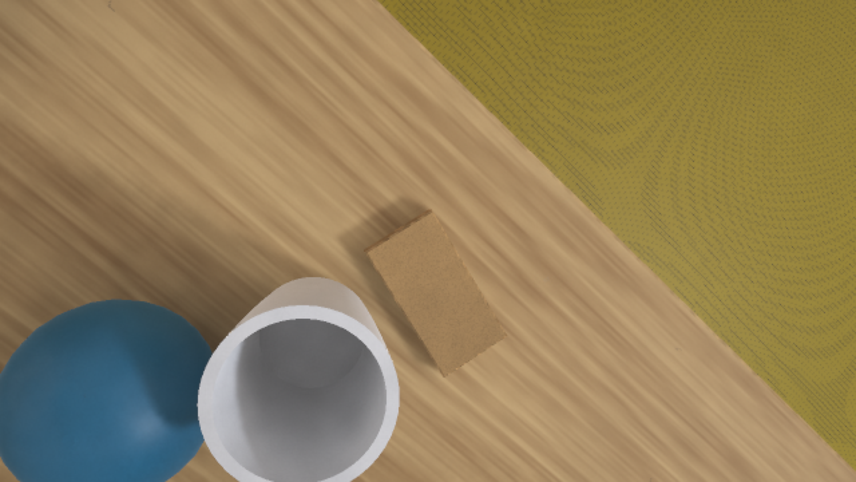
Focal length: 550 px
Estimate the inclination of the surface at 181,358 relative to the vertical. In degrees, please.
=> 24°.
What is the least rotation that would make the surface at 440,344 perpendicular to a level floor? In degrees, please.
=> 90°.
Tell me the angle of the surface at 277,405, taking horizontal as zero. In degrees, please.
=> 87°.
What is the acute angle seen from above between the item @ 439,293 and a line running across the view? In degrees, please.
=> 59°.
